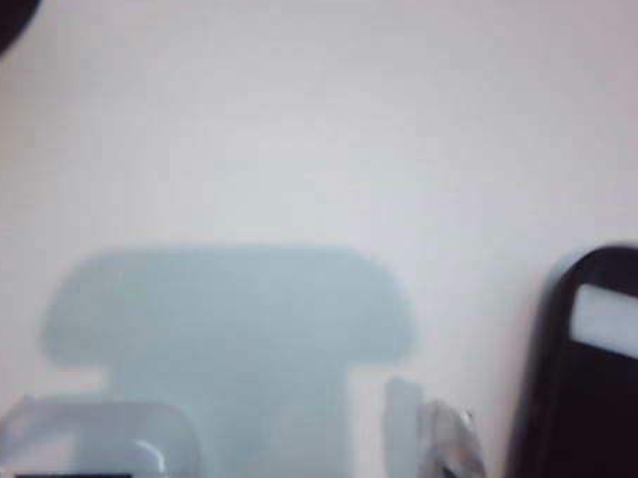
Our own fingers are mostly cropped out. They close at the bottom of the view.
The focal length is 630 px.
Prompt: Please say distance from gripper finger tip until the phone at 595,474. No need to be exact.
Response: approx. 8 cm

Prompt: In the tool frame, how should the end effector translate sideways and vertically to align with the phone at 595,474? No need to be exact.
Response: right 7 cm, down 2 cm

